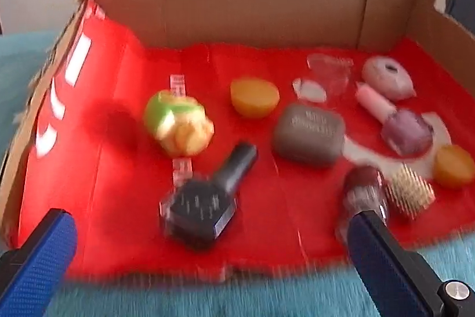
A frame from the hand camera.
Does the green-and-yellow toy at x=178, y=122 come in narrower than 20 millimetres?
no
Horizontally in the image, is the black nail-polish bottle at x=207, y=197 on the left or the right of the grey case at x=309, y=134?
left
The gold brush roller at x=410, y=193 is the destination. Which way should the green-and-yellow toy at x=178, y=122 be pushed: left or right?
right
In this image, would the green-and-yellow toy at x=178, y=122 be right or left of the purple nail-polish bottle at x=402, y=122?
left
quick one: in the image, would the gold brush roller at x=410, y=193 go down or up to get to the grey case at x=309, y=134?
up
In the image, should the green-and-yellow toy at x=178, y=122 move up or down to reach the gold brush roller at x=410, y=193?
down
